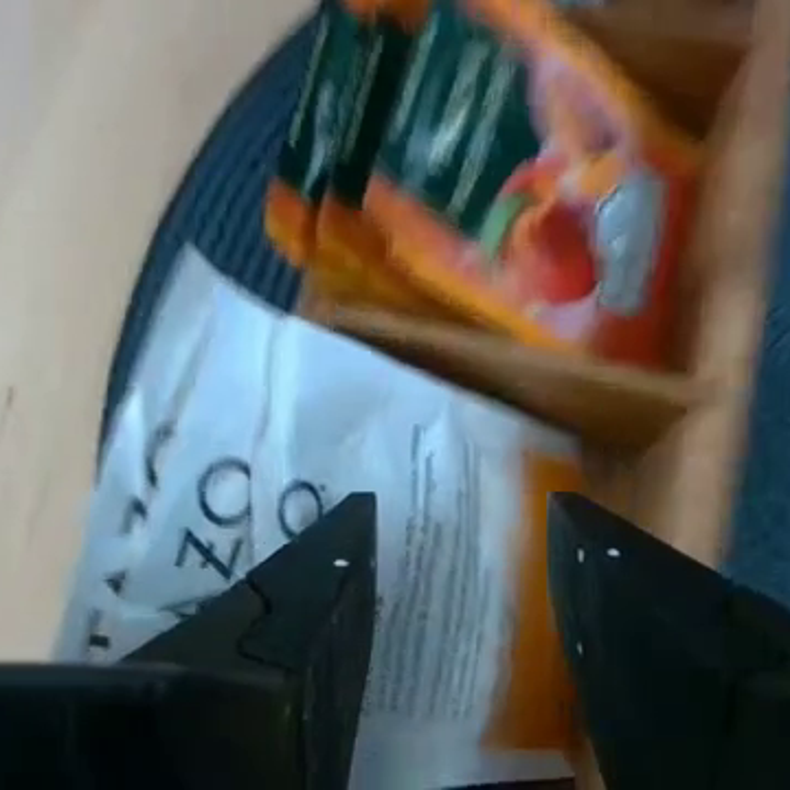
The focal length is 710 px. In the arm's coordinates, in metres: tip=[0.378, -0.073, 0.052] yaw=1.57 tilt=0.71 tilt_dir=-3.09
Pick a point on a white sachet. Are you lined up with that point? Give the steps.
White sachet: at (306, 483)
Where the gripper would land if lowered straight down: (441, 532)
Offset right in the image ≈ -0.020 m
Offset up in the image ≈ 0.005 m
Image right, in the arm's axes = (cos(yaw), sin(yaw)) = (cos(1.57), sin(1.57)) = (0.001, 1.000)
Image up, in the arm's axes = (-sin(yaw), cos(yaw)) = (-1.000, 0.001)
Move = offset right × image right + offset up × image up = -0.020 × (0.001, 1.000) + 0.005 × (-1.000, 0.001) = (-0.005, -0.020) m
Target = tip + move = (0.378, -0.073) + (-0.005, -0.020) = (0.373, -0.093) m
Length of the move = √((-0.005)² + (-0.020)²) = 0.021 m
Lined up (within 0.02 m)? 0.021 ≥ 0.02, so no
